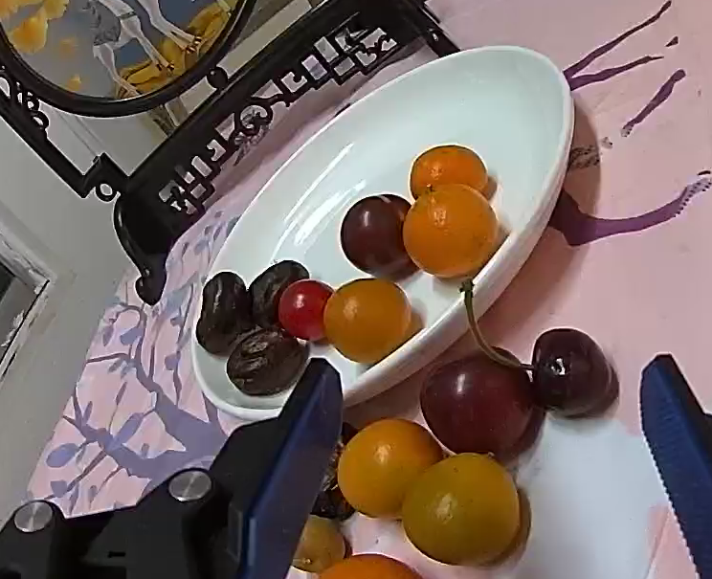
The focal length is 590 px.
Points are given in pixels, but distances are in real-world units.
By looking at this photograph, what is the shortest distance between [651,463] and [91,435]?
0.489m

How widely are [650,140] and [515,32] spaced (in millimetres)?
214

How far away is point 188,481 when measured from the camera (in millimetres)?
87

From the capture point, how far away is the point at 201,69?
51.9 centimetres

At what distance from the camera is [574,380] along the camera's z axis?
172mm

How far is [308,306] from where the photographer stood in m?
0.288

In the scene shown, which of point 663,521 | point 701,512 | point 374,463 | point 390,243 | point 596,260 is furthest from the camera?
point 390,243

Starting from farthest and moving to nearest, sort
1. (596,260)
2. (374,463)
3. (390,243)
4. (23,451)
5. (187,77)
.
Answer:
(23,451)
(187,77)
(390,243)
(596,260)
(374,463)

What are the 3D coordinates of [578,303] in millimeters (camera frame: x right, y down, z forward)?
(84, 6, 214)

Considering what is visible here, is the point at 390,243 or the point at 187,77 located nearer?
the point at 390,243

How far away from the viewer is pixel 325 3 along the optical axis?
1.612 feet

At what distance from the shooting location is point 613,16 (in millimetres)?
321

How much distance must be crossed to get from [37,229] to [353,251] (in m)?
1.333

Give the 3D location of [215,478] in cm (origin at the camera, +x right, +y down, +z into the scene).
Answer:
(-2.3, 3.0, 8.8)

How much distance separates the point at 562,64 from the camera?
0.325 m

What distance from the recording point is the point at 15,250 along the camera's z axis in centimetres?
133.6

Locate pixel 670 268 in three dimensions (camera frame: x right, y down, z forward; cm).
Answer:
(11.2, -0.6, 18.9)

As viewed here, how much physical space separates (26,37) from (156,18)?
14.5 cm

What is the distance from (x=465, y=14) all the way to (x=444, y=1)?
84mm

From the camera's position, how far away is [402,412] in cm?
24.4

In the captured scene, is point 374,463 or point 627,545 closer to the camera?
point 627,545

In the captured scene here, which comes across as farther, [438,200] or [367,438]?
[438,200]

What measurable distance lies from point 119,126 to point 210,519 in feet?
5.390
